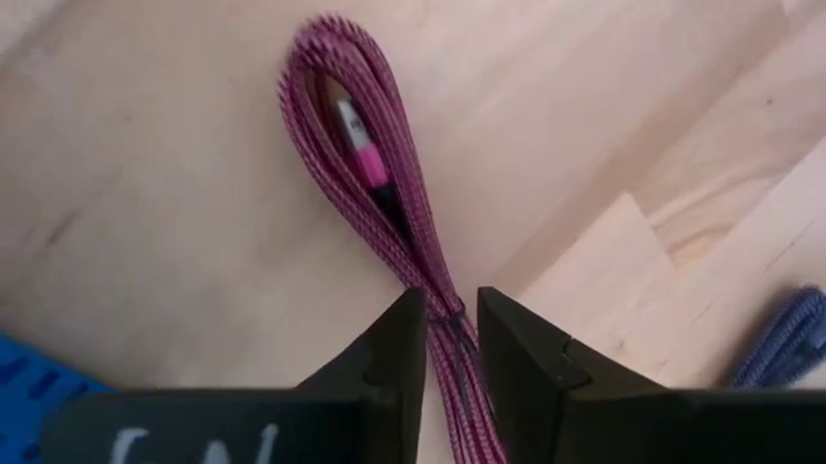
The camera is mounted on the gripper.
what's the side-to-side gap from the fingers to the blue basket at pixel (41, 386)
left by 9.8 centimetres
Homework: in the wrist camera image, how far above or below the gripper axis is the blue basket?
down by 1.1 centimetres
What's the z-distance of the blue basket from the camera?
9.7 centimetres
